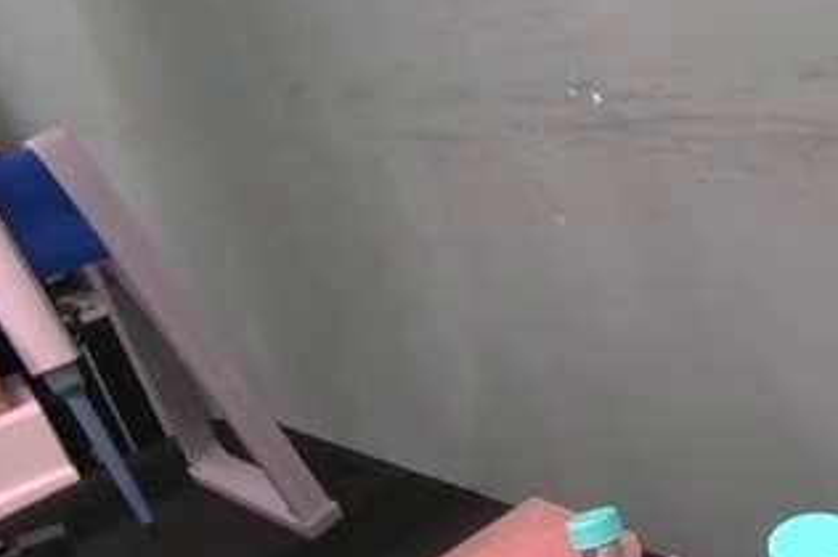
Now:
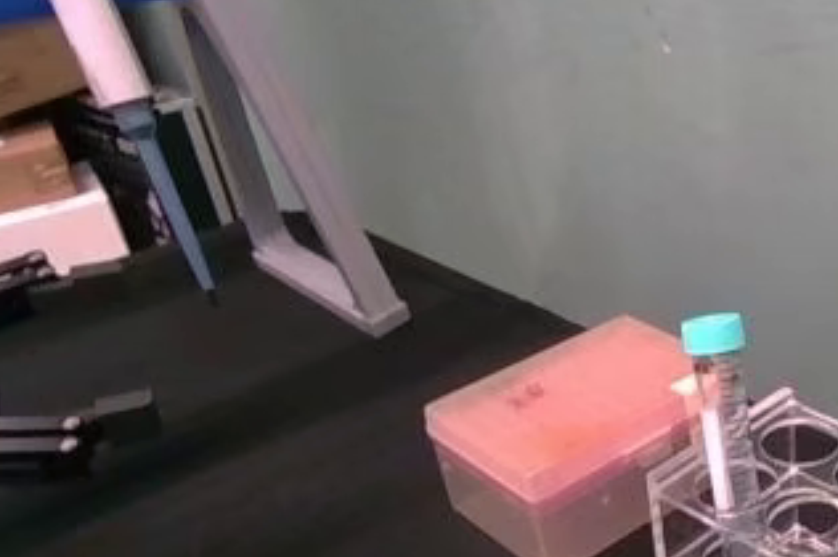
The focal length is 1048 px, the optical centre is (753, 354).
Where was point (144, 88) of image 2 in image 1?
[70, 348]
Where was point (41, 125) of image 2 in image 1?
out of view
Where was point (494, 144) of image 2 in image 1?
[414, 319]
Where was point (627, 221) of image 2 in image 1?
[547, 378]
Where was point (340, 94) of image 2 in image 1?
[262, 285]
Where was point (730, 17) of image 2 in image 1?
[613, 189]
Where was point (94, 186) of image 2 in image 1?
[26, 398]
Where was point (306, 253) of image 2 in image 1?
[238, 464]
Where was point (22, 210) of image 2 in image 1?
out of view
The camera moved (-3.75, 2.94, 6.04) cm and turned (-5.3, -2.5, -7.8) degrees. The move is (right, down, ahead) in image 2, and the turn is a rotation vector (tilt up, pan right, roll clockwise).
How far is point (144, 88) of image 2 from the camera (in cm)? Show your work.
Match in image 1: (70, 348)
Lens distortion: too large to triangulate
Depth ≈ 51.6 cm
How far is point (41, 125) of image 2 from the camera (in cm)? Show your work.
Match in image 1: out of view, so can't triangulate
Depth ≈ 163.7 cm
